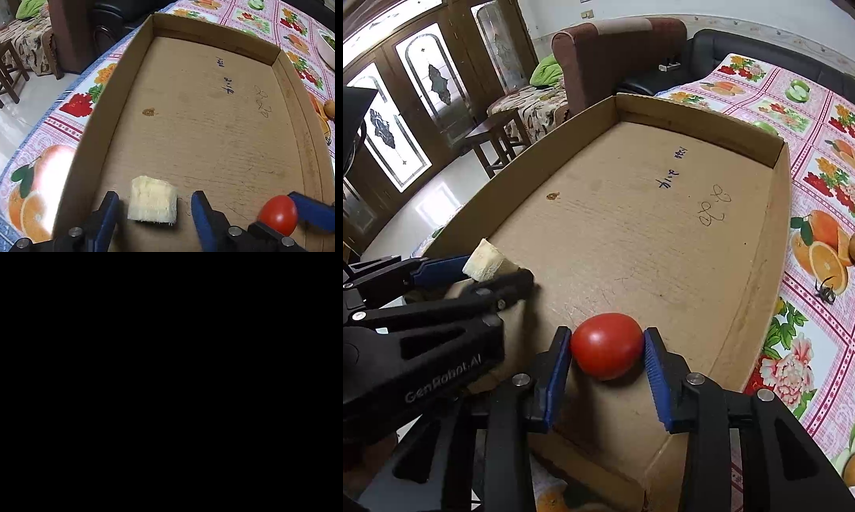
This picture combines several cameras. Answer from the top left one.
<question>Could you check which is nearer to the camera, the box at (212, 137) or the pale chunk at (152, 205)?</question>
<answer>The pale chunk.</answer>
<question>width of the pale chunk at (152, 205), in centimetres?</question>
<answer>2.8 cm.</answer>
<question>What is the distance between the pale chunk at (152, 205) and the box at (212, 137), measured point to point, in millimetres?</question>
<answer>88 mm.</answer>
